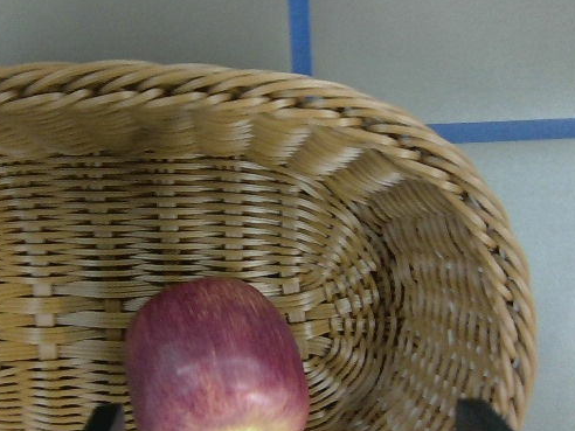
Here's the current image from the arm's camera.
Prompt: gripper axis vs the red apple: inside 1.4 cm?
A: Yes B: No
Response: B

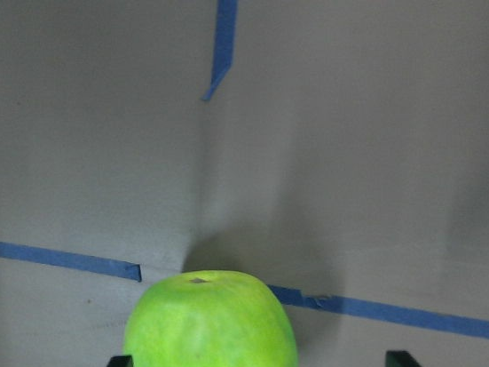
Prompt: gripper axis vs the lime green apple: inside 3 cm?
A: Yes B: No
Response: A

